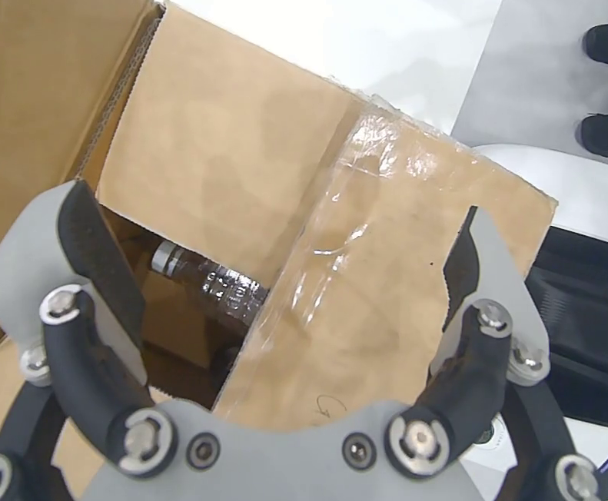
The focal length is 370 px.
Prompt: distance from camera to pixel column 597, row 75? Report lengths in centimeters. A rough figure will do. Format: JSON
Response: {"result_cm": 92}

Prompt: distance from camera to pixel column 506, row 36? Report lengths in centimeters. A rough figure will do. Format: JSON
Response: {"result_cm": 91}

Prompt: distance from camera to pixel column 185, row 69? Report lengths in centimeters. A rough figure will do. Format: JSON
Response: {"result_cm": 18}

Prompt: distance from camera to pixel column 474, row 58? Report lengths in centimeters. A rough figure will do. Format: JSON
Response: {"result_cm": 34}

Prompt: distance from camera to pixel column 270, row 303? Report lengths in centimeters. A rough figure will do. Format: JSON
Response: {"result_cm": 20}

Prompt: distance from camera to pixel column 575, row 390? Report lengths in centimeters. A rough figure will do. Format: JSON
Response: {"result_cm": 67}

